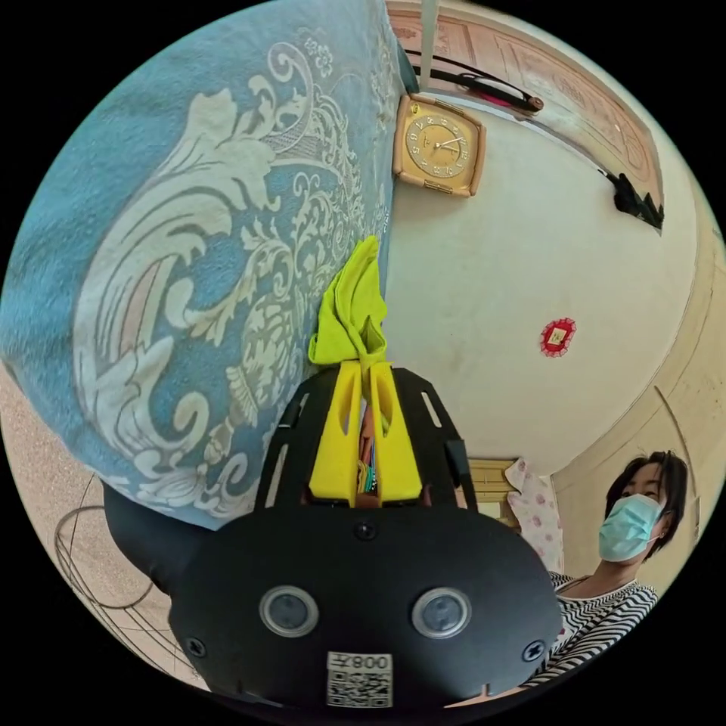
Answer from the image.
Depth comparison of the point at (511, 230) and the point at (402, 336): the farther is the point at (402, 336).
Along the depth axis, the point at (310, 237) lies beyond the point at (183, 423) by 3.9 inches.
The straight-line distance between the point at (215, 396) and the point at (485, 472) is 105.0 inches.
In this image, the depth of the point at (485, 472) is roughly 79.2 inches.
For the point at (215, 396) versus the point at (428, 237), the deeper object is the point at (428, 237).
